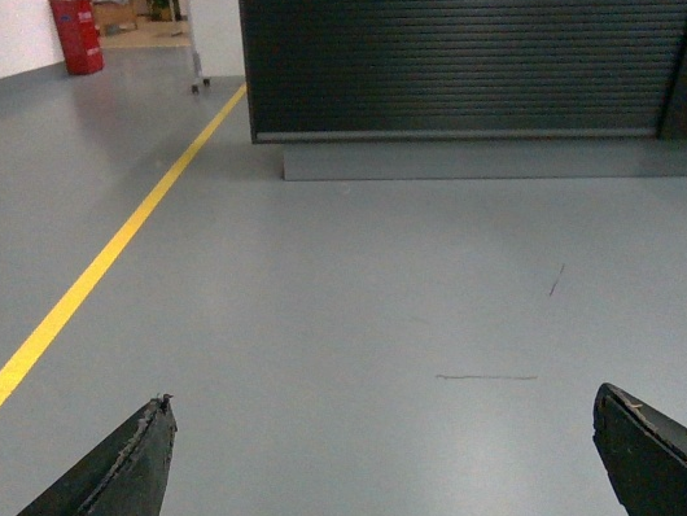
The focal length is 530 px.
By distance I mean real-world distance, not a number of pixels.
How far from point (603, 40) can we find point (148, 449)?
1.80 metres

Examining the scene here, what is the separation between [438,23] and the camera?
1.53 m

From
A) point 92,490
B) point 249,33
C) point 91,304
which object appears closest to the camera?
point 92,490

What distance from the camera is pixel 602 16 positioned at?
1.53 meters

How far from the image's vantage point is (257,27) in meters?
1.53

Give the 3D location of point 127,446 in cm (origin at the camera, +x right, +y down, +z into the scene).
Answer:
(-3.4, 3.0, 8.0)

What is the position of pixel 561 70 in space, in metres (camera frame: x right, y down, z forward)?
(0.652, -0.560, 1.587)

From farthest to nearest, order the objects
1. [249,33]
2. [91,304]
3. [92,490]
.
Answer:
[249,33]
[91,304]
[92,490]

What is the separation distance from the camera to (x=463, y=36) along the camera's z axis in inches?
60.75

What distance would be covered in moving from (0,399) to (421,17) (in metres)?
1.40

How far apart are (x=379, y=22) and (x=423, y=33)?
5.16 inches

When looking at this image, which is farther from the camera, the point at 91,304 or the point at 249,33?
the point at 249,33

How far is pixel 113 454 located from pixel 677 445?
0.286ft

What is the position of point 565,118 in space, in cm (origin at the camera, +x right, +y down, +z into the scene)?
(69.2, -43.4, 164.7)

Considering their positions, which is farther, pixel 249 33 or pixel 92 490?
pixel 249 33

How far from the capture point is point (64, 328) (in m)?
1.05

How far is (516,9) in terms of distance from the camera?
1.52 meters

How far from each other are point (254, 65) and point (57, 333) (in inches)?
37.61

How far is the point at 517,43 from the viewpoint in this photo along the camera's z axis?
1.55m

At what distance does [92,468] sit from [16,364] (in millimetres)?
1071

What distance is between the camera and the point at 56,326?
3.480 feet

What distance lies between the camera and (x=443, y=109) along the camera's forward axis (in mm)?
1628
